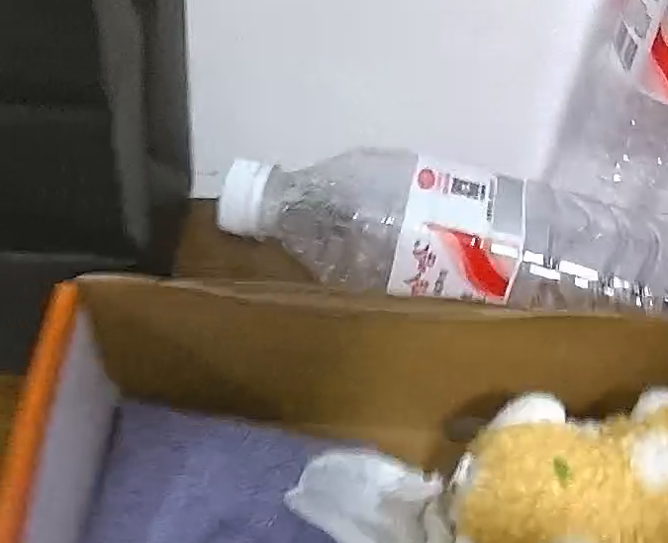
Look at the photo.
At which pixel can you see a yellow-and-white plush toy, and how far away, in inches? Don't guess: give "null" if it isn't shown.
Answer:
(608, 507), 7.9 inches
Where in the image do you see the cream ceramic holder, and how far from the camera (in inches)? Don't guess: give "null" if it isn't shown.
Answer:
null
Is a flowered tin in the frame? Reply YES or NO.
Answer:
NO
Point to a cardboard box, then give the depth in inches. Don't guess: give "null" if it isn't shown.
Answer:
(489, 314), 9.1 inches
